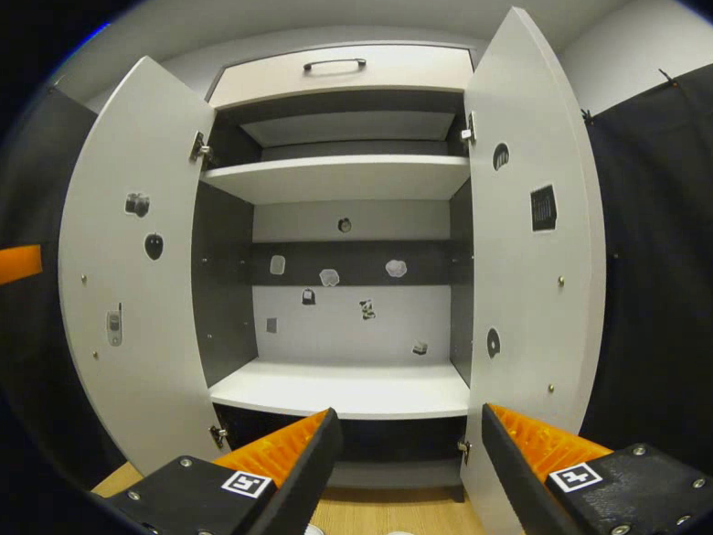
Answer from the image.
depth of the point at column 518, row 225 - 10 inches
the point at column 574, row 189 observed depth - 6 inches
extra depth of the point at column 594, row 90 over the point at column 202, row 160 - 20 inches
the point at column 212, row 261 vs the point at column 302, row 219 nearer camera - The point at column 212, row 261
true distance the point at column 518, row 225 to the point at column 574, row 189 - 4 inches
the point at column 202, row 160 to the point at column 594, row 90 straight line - 79 inches
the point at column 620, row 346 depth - 26 inches
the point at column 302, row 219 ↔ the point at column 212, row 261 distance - 10 inches
